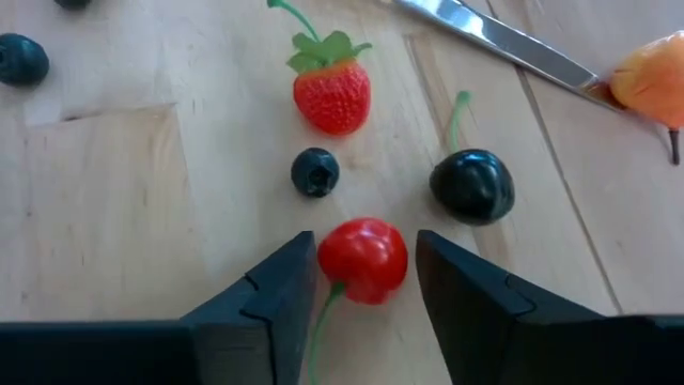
Operator: the depth at the blueberry at column 315, row 171?
Robot: ~10.6 cm
Operator: What distance separates the red cherry at column 364, row 260 from the spot at column 493, row 343?
Robot: ~3.9 cm
Operator: How far would I have to move to get from the spot at column 20, row 216 to the dark cherry at column 472, row 185 in a straight line?
Robot: ~13.1 cm
Operator: distance from camera to the red cherry at column 364, row 260?
Robot: ~9.6 cm
Operator: Estimate the distance from the camera to the spot at column 293, row 168.
Robot: ~10.8 cm
Operator: Which has the lower depth value, the spot at column 493, row 343 or the strawberry at column 332, row 92?
Robot: the spot at column 493, row 343
